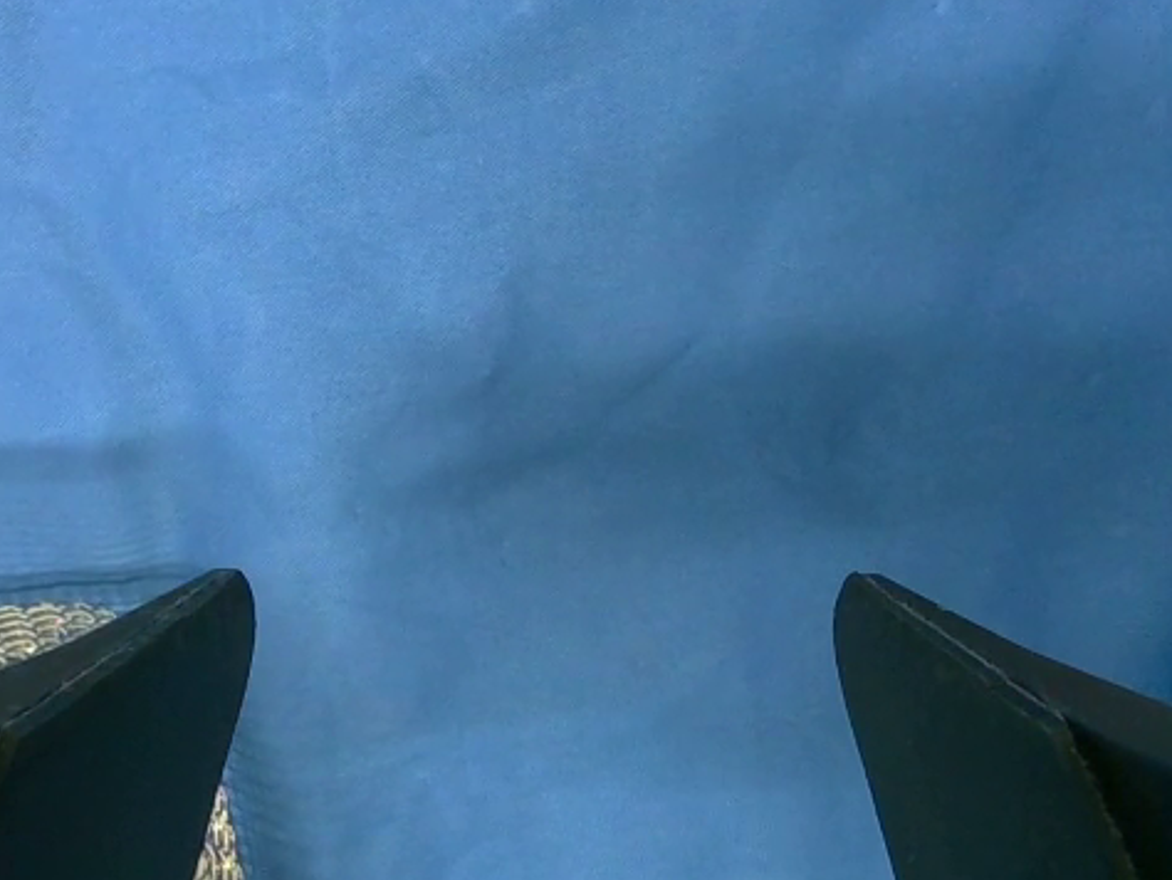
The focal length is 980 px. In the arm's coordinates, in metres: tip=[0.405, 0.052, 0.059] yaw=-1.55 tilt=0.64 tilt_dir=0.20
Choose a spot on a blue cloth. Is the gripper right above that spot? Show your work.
Blue cloth: pixel (545, 268)
Spot straight below the gripper: (554, 499)
Offset right in the image: about -0.002 m
Offset up in the image: about 0.046 m
Image right, in the arm's axes = (cos(yaw), sin(yaw)) = (cos(-1.55), sin(-1.55)) = (0.021, -1.000)
Image up, in the arm's axes = (-sin(yaw), cos(yaw)) = (1.000, 0.021)
Move = offset right * image right + offset up * image up = -0.002 * (0.021, -1.000) + 0.046 * (1.000, 0.021) = (0.046, 0.003) m
New position = tip + move = (0.405, 0.052) + (0.046, 0.003) = (0.451, 0.055) m
Distance to move = sqrt(0.046^2 + 0.003^2) = 0.046 m
Lined up (within 0.02 m)? 0.046 >= 0.02, so no
